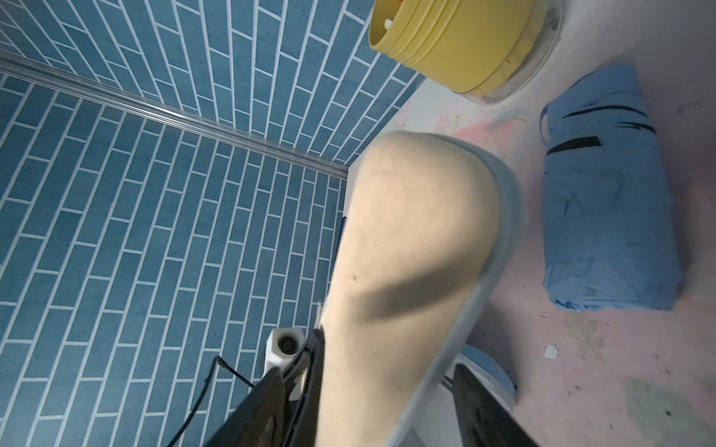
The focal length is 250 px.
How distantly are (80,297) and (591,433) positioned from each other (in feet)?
2.799

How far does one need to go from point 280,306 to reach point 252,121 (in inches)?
18.84

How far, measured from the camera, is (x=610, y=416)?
0.537 ft

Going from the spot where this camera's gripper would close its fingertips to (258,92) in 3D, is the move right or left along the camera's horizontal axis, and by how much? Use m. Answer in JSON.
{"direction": "left", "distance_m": 0.238}

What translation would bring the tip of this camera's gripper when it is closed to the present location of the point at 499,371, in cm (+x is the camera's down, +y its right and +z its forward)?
(5.1, 10.7, 10.2)

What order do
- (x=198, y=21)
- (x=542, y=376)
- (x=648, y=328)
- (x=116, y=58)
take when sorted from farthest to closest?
(x=116, y=58) > (x=198, y=21) > (x=542, y=376) > (x=648, y=328)

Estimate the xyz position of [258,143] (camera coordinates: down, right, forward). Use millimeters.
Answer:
(-245, -305, 744)

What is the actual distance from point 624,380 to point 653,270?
0.249 feet

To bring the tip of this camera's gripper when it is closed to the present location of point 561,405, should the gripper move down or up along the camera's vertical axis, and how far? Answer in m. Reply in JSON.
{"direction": "down", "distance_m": 0.071}

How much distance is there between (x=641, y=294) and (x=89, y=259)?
2.864ft

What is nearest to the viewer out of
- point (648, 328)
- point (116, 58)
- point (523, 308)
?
point (648, 328)

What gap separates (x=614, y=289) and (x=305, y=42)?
0.520m

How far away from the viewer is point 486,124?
1.021 feet

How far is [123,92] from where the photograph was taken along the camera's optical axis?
24.73 inches

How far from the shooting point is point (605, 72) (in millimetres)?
180

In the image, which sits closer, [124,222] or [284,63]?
[284,63]

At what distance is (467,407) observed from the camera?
7.8cm

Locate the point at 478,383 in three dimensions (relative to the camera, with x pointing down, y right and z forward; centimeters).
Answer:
(4.5, 3.8, 8.1)

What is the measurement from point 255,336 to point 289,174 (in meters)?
0.447

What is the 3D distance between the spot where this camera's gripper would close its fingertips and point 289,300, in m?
0.669

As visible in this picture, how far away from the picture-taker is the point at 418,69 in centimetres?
26.3

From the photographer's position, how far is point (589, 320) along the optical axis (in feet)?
0.602

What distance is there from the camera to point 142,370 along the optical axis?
0.561m

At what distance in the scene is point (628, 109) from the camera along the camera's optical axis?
6.40 inches

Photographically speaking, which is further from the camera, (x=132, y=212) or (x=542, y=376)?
(x=132, y=212)

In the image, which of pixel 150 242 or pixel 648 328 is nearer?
pixel 648 328

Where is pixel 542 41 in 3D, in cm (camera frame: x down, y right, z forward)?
(-17.0, 17.3, 24.1)
